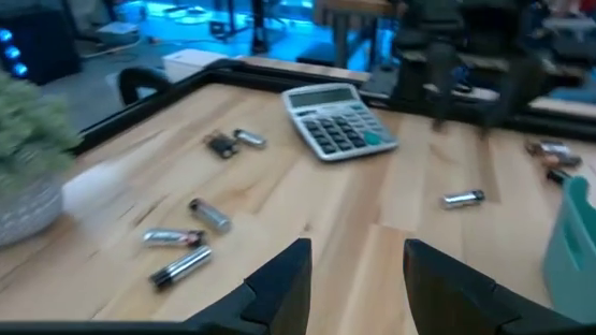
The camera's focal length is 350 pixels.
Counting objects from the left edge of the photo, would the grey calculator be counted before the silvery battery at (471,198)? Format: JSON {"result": "yes"}
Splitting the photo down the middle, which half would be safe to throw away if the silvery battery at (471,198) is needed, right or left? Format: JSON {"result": "left"}
